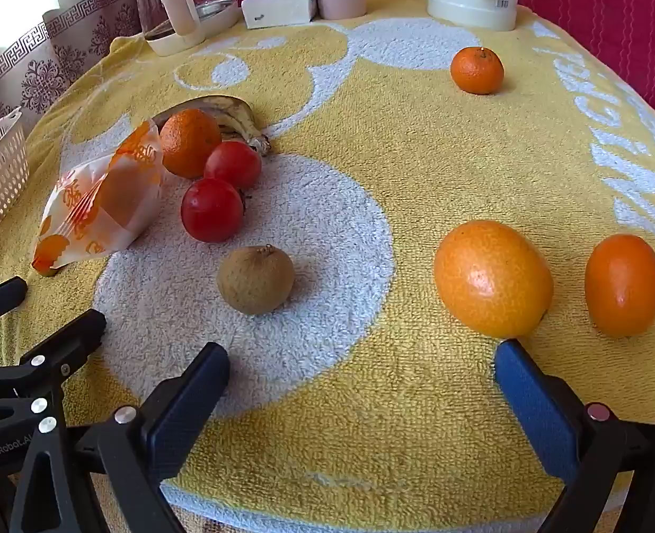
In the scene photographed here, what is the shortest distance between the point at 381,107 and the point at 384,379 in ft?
0.56

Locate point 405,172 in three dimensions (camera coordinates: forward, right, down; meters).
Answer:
(0.159, 0.039, -0.048)

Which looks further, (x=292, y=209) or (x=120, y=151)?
(x=292, y=209)

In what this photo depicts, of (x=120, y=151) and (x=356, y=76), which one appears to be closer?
(x=120, y=151)

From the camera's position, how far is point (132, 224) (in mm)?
139

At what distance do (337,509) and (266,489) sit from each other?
0.94 inches

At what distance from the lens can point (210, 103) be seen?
0.618ft

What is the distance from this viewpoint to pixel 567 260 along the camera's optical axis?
0.12m

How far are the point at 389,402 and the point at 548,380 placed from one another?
5.1 cm

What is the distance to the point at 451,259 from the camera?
0.334ft

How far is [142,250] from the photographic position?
15.6 centimetres

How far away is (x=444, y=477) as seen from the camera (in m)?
0.08

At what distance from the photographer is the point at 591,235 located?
0.400ft

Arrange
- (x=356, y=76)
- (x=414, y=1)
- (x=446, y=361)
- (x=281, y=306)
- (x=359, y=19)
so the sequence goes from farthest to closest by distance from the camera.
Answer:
1. (x=414, y=1)
2. (x=359, y=19)
3. (x=356, y=76)
4. (x=281, y=306)
5. (x=446, y=361)

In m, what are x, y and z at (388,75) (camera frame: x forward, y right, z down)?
(0.220, 0.044, -0.149)

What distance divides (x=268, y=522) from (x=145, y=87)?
0.38 m

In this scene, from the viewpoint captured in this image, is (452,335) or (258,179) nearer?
(452,335)

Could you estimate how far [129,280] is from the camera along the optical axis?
0.479ft

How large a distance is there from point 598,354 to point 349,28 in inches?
14.04

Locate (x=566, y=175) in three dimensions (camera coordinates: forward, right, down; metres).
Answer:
(0.145, 0.136, -0.051)

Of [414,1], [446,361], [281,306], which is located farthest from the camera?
[414,1]

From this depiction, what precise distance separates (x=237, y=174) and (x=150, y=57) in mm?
435

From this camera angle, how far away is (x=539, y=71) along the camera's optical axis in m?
0.22
